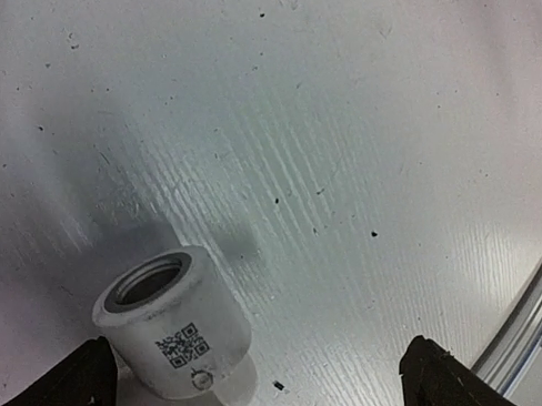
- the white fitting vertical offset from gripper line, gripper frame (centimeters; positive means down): -2.2
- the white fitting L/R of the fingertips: left
